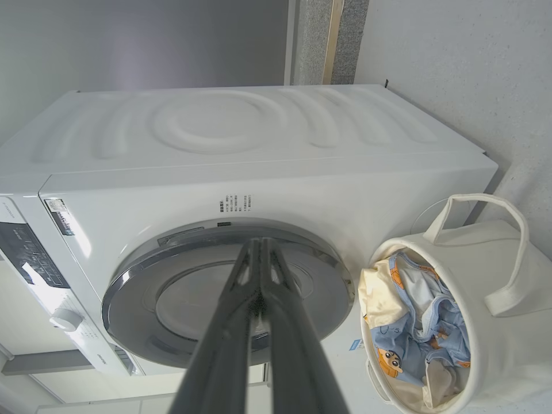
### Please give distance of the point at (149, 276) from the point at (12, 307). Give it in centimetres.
about 159.0 centimetres

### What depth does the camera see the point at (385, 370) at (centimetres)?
about 45.9 centimetres

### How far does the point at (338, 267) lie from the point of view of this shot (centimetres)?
about 47.8 centimetres

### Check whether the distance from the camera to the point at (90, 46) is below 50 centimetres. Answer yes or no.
no

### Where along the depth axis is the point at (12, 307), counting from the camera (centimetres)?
about 139.1 centimetres

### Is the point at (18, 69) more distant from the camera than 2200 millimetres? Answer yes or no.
no

